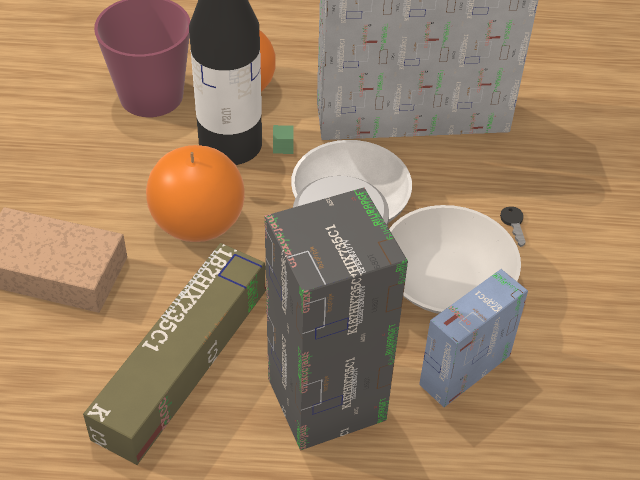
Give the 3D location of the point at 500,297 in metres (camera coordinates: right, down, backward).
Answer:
(0.134, 0.043, -0.805)

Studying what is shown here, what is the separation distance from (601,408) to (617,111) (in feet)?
1.145

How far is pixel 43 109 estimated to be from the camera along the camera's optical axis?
105.2cm

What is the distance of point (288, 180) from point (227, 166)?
0.324 ft

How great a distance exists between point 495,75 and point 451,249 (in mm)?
171

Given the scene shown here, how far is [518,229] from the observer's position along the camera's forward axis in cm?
96.1

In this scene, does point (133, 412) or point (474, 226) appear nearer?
point (133, 412)

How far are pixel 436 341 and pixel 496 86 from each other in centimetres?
30.4

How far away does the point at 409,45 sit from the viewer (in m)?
0.953

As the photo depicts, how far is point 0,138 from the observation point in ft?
3.361

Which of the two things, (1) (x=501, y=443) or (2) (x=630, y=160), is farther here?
(2) (x=630, y=160)

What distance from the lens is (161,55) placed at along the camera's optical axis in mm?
980

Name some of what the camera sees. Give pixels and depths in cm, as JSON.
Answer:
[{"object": "key", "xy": [514, 222], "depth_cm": 96.6}, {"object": "block", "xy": [283, 139], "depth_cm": 100.6}]

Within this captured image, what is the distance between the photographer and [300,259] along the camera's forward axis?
0.685 m

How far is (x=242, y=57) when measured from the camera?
916 mm

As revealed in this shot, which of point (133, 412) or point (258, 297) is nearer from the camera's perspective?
point (133, 412)

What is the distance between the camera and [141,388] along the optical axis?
80.2 centimetres

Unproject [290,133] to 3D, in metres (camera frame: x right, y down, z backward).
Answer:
(-0.027, -0.099, -1.010)
